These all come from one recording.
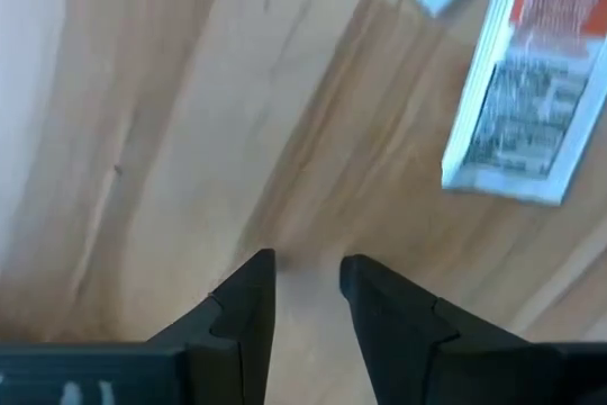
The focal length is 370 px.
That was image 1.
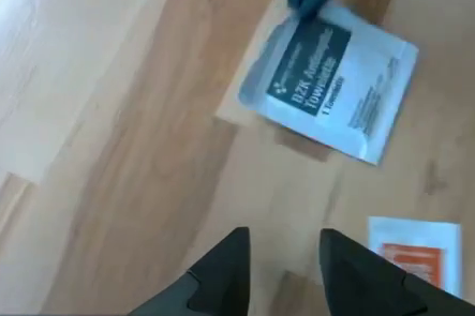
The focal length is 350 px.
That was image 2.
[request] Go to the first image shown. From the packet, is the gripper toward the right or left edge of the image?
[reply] left
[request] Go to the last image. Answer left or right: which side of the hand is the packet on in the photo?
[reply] right
